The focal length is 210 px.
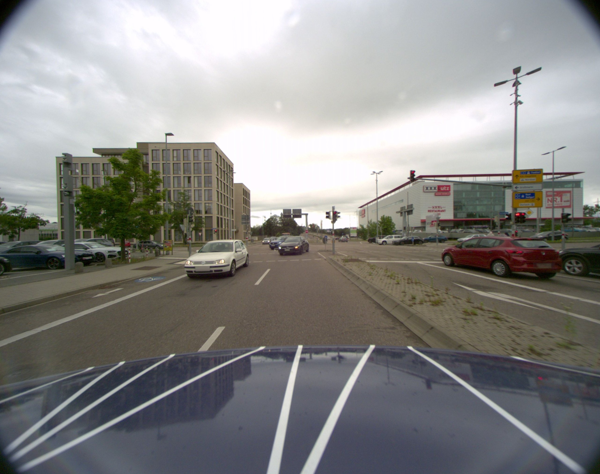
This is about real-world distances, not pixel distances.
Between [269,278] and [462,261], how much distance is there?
839 cm

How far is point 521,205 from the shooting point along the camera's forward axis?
15706 mm

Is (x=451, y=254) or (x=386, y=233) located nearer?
(x=451, y=254)

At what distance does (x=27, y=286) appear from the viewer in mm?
7536

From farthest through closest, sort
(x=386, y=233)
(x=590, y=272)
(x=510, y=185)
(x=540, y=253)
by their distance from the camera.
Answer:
(x=386, y=233) > (x=510, y=185) > (x=590, y=272) > (x=540, y=253)

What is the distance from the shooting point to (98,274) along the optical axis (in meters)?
9.72

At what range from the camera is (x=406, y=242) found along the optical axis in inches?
1217

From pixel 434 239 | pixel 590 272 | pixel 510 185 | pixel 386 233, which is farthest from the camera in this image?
pixel 386 233

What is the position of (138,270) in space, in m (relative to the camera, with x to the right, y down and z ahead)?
(-8.40, 1.71, 11.07)

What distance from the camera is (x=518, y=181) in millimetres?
15711

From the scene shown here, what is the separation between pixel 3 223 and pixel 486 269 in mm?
44455

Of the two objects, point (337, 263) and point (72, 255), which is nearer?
point (337, 263)

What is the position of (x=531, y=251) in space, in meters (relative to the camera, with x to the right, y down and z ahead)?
(7.71, 0.48, 7.09)

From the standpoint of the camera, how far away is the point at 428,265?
11142mm

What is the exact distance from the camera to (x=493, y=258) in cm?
781

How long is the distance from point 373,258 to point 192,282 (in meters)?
10.6

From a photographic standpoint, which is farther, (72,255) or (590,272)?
(72,255)

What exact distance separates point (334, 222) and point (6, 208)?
3691 cm

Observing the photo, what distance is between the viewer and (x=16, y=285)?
790 cm

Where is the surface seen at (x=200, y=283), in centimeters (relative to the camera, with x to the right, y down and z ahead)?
(-363, 171, 778)

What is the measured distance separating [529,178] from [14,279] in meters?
30.5

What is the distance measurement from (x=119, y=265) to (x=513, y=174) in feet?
89.6

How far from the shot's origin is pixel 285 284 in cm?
730
